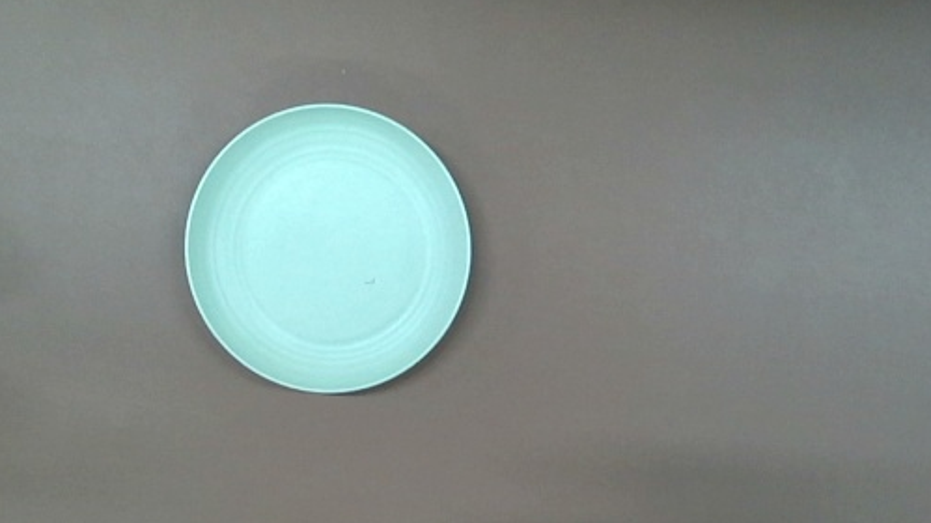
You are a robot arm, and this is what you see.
In this image, is the plate at (327, 241) narrower than 330 mm?
[A] No
[B] Yes
[B] Yes
How far into the scene is the plate at (327, 241), counting from the camera?
[A] 1491 mm
[B] 590 mm
[C] 938 mm
[B] 590 mm
